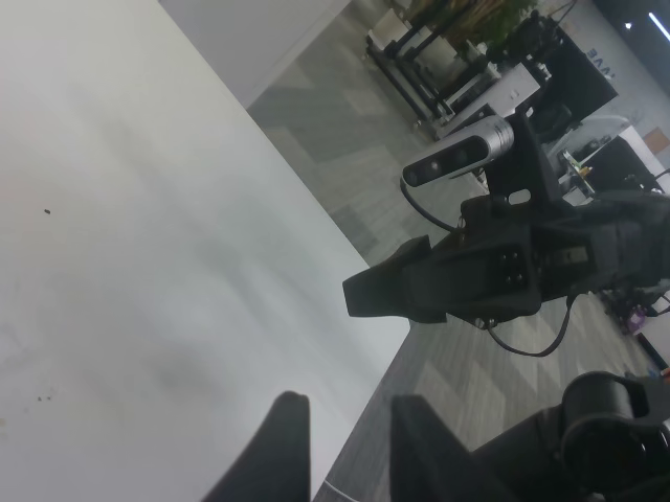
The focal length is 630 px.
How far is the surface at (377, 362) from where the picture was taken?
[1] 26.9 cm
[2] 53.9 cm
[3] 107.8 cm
2
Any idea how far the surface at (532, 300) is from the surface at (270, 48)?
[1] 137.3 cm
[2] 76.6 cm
1
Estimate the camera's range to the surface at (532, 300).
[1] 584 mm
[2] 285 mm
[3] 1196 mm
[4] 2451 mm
2
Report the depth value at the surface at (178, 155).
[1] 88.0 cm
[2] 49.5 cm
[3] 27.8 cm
2
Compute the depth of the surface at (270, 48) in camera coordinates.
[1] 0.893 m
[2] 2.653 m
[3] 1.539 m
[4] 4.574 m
3
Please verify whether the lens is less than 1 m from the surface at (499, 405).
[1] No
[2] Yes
1
